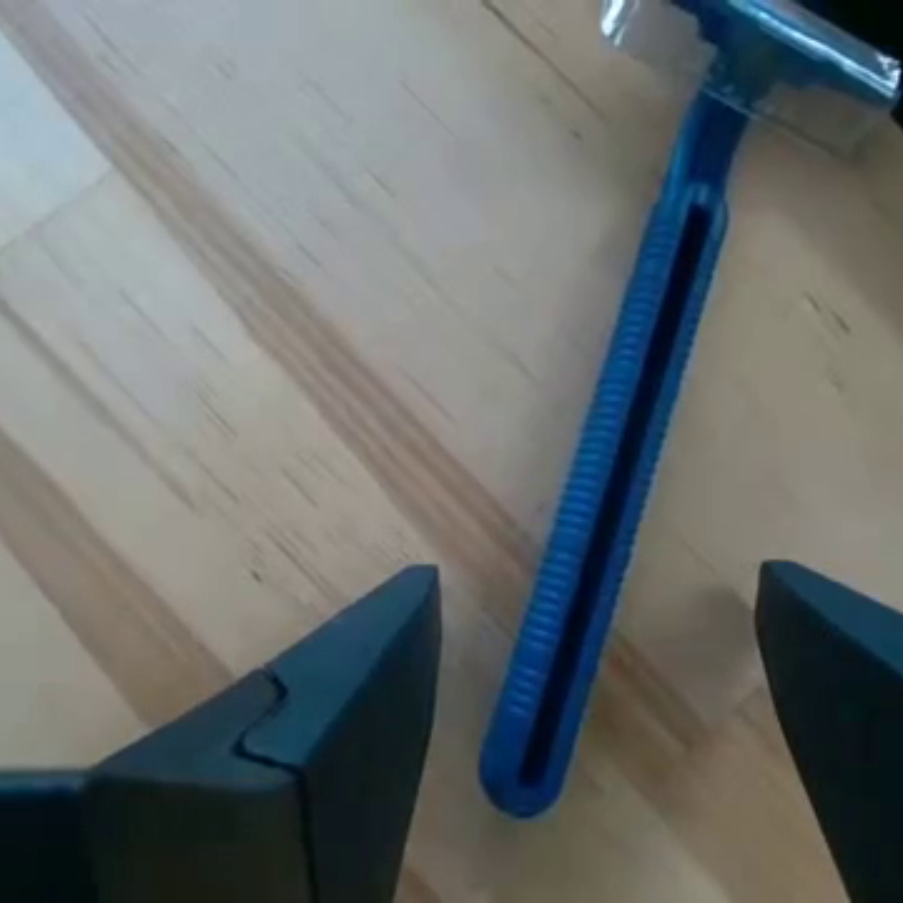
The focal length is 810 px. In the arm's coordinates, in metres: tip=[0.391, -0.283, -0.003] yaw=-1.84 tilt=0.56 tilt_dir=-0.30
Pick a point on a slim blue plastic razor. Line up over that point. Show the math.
Slim blue plastic razor: pixel (625, 477)
Spot straight below the gripper: (613, 586)
Gap right in the image ≈ 0.000 m
Gap up in the image ≈ 0.014 m
Image right, in the arm's axes = (cos(yaw), sin(yaw)) = (cos(-1.84), sin(-1.84)) = (-0.266, -0.964)
Image up, in the arm's axes = (-sin(yaw), cos(yaw)) = (0.964, -0.266)
Move = gap right × image right + gap up × image up = 0.000 × (-0.266, -0.964) + 0.014 × (0.964, -0.266) = (0.013, -0.004) m
Goal = tip + move = (0.391, -0.283) + (0.013, -0.004) = (0.404, -0.287) m
Distance to move = √(0.013² + (-0.004)²) = 0.014 m
Lined up before moving (within 0.02 m)? 0.014 < 0.02, so yes
